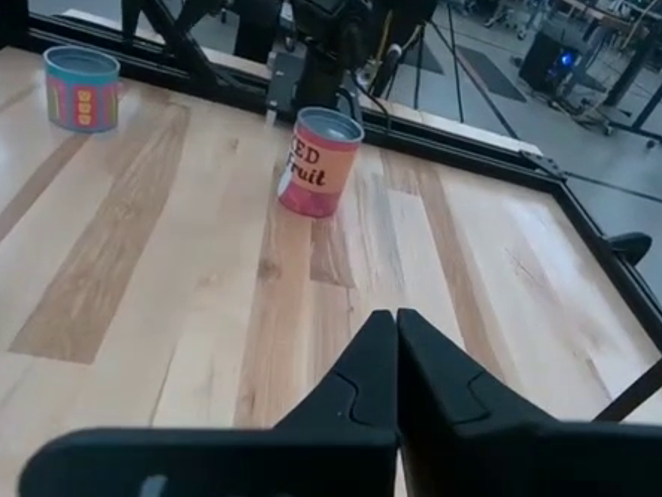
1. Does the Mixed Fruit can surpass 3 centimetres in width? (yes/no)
yes
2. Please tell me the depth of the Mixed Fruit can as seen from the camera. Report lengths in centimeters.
about 43.2 centimetres
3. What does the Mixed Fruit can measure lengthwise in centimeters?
about 10.2 centimetres
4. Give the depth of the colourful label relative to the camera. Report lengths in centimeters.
about 43.9 centimetres
